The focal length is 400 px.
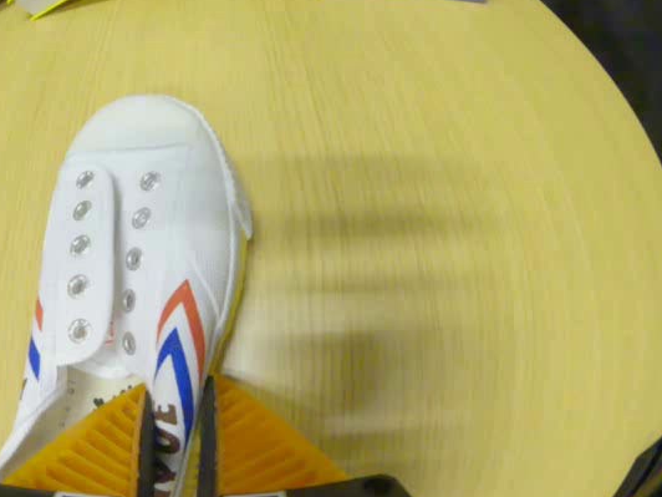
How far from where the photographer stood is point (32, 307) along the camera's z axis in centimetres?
15.5

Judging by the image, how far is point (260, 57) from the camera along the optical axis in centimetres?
23.6

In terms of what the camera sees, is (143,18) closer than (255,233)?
No

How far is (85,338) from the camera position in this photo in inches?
4.59

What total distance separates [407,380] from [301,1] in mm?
310

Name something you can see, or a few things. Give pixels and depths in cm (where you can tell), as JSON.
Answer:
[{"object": "wooden table", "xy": [427, 270], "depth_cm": 19.3}, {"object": "white canvas shoe", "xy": [135, 246]}]

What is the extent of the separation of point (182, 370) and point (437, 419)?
0.123 m

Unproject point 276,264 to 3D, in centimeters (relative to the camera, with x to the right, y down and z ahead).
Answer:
(-2.5, 0.8, 18.4)

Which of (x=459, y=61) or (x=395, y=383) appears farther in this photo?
(x=459, y=61)

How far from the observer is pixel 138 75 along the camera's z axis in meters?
0.221

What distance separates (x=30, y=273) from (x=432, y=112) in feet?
0.835

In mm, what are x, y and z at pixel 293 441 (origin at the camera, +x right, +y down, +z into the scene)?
(-6, 65, 106)

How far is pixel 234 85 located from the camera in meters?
0.224

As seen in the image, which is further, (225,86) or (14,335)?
(225,86)

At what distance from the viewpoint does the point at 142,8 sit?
0.254 meters

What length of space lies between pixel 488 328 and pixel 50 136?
0.282m

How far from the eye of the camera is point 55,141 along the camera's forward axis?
0.193m

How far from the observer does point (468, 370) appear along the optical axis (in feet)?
0.587
